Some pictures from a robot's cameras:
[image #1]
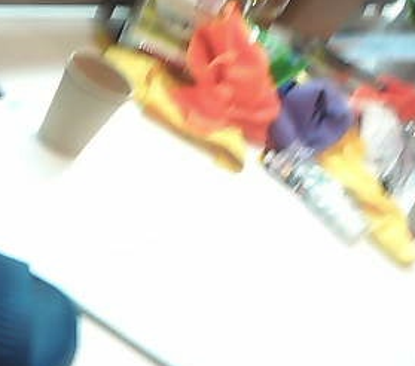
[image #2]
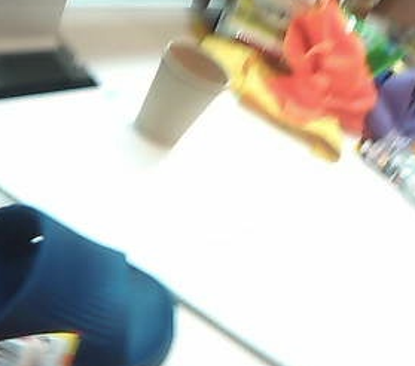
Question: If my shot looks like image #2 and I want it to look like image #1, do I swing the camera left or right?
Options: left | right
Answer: right

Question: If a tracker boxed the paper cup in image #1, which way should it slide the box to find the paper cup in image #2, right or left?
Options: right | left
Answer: right

